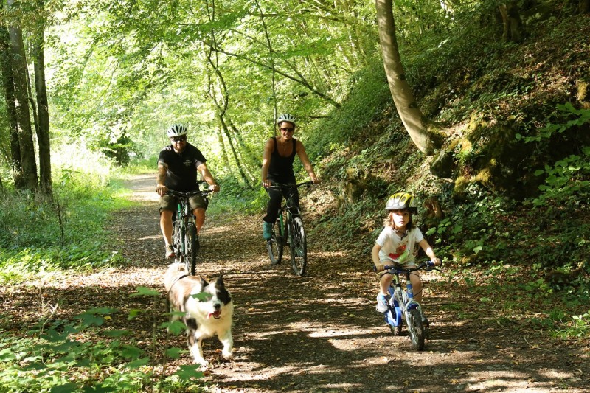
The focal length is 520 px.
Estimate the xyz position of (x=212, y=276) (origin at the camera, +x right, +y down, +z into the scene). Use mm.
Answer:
(-1331, 1289, 8438)

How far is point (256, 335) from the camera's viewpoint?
552cm

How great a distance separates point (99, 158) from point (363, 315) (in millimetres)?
25958

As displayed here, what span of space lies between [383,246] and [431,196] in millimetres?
4038

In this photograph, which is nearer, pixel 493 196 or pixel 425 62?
pixel 493 196

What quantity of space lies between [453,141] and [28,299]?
6903 millimetres

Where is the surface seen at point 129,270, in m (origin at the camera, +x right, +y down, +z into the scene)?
(-2.83, 1.27, 8.90)

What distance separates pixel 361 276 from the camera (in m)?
8.00

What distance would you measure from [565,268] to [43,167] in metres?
14.2

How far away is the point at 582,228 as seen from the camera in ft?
22.3

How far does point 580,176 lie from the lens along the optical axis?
295 inches

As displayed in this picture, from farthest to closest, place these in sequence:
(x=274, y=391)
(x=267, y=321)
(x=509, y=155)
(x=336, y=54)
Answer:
(x=336, y=54)
(x=509, y=155)
(x=267, y=321)
(x=274, y=391)

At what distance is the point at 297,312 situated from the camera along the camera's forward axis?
633cm

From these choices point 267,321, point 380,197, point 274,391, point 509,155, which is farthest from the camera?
point 380,197

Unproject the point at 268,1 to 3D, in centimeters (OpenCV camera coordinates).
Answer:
(-79, -591, 1578)

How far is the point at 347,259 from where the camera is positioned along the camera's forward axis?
916cm

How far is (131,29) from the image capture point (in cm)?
1228

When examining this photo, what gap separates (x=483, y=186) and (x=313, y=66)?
10.3 m

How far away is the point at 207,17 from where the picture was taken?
15.7 m

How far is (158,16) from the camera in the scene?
40.8 feet

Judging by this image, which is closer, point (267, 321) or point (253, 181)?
point (267, 321)

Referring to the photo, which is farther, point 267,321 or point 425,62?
point 425,62

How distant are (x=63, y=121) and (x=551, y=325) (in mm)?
16148
